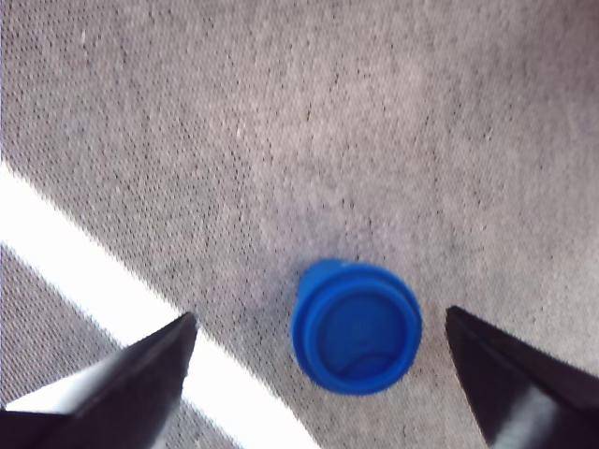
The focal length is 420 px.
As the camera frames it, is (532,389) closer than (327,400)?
Yes

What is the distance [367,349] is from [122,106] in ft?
0.346

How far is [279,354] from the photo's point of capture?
0.157 metres

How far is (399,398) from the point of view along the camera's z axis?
168 mm

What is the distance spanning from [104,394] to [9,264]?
0.262ft

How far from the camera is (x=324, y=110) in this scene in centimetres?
14.4

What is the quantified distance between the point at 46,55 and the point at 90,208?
0.157ft

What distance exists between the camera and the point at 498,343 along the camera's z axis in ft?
0.339

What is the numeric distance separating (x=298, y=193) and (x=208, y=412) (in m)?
0.088

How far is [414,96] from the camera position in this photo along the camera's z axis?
14.8 cm

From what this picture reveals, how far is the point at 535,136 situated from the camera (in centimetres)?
15.7

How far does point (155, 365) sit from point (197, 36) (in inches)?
3.88

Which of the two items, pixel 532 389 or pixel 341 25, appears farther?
pixel 341 25

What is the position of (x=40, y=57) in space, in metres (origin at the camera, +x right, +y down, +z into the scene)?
(-0.079, -0.050, 0.129)

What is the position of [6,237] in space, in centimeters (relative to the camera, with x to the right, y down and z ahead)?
(-9.5, 0.5, 13.7)

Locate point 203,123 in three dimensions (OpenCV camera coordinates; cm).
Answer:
(-3.3, -3.3, 13.9)

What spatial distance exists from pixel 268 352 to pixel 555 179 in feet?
0.415

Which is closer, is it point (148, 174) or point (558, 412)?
point (558, 412)

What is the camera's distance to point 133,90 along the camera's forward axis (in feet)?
0.441

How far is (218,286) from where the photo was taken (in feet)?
0.491

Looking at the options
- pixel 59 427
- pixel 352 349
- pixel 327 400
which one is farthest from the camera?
pixel 327 400

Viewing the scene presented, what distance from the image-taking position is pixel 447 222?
0.158m

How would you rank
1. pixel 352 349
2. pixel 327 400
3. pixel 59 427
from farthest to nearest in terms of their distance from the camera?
pixel 327 400
pixel 352 349
pixel 59 427
